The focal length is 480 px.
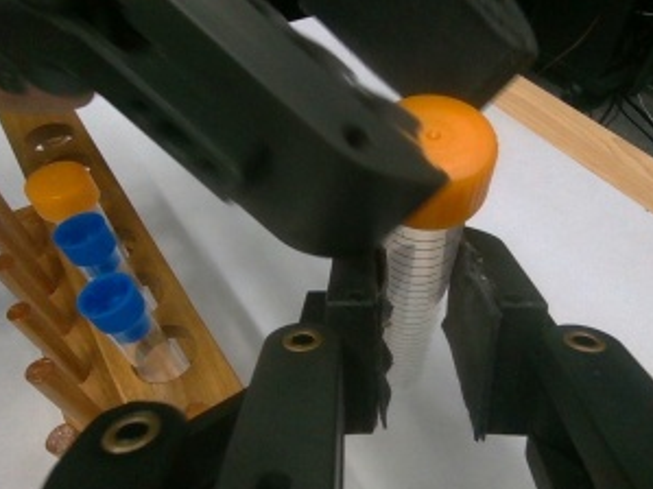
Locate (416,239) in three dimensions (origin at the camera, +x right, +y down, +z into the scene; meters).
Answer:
(0.016, -0.001, 0.084)

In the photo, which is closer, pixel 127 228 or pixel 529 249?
pixel 127 228

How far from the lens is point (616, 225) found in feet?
1.086

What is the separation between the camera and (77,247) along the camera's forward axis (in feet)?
0.522

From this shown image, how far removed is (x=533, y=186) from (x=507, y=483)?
0.225 m

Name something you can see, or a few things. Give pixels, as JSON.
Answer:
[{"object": "orange cap", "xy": [446, 162]}]

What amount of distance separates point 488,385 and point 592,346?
0.018 metres

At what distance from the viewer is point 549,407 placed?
69mm

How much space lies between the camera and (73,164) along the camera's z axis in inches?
7.05

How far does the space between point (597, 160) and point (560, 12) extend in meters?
1.171

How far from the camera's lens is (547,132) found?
1.444 feet

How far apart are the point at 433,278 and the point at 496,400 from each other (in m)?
0.026

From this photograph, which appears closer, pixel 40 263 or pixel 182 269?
pixel 40 263

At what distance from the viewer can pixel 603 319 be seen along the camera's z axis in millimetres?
279

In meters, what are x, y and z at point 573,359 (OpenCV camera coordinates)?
(0.034, 0.016, 0.062)

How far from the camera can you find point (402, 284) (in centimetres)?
9.4

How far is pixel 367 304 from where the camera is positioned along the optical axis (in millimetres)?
74

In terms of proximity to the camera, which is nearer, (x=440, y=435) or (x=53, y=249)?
(x=440, y=435)
